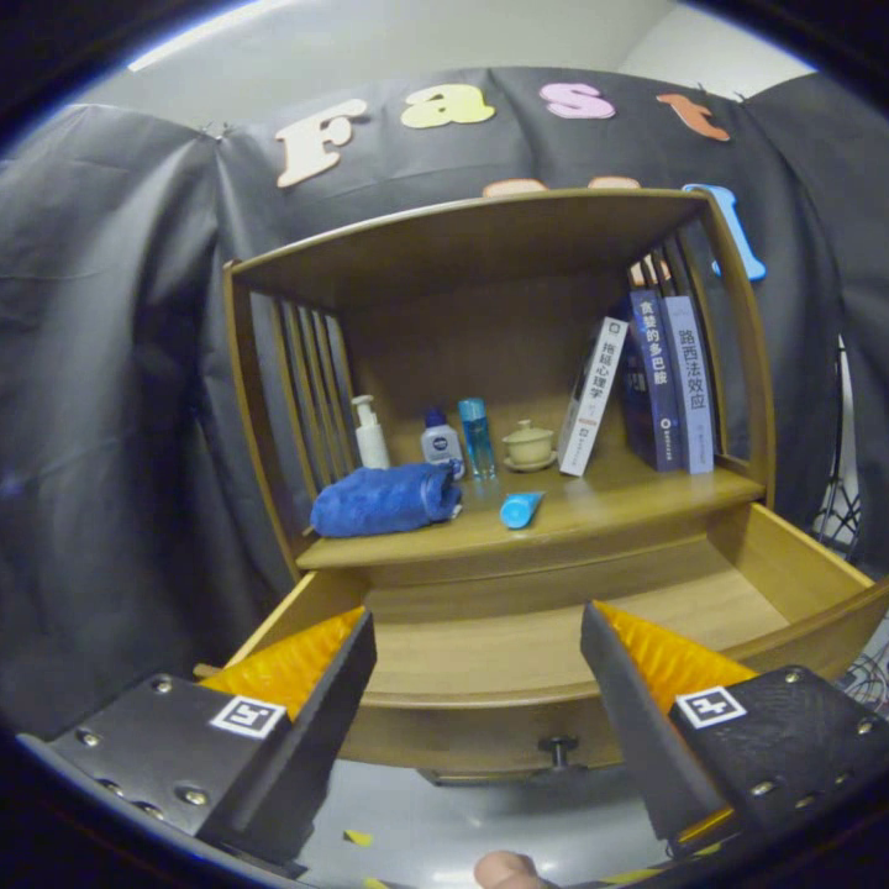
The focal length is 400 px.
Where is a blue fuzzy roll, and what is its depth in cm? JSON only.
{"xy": [384, 501], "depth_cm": 47.6}
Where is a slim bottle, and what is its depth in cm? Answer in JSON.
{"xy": [472, 409], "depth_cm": 66.4}
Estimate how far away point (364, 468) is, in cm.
59.7
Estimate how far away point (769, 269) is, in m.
0.653
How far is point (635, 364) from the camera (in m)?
0.526
